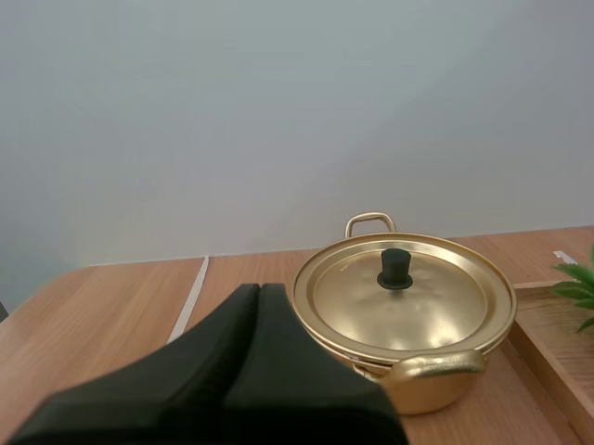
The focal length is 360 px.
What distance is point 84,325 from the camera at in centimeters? 39.9 centimetres
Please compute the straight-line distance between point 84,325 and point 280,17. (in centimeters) 40.6 centimetres
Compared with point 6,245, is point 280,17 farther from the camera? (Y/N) N
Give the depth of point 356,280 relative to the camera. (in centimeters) 30.4 centimetres
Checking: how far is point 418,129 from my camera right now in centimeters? 44.5 centimetres
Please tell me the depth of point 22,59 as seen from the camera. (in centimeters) 40.9 centimetres
